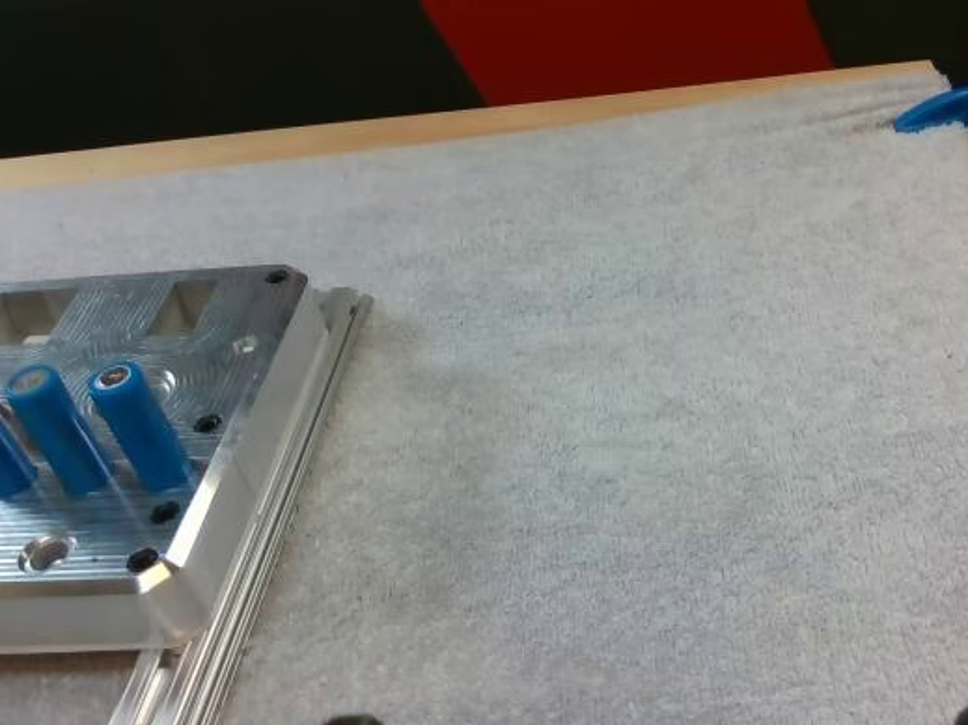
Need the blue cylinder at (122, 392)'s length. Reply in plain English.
close to 4.7 centimetres
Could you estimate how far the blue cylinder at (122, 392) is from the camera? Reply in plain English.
The depth is 39.1 centimetres.
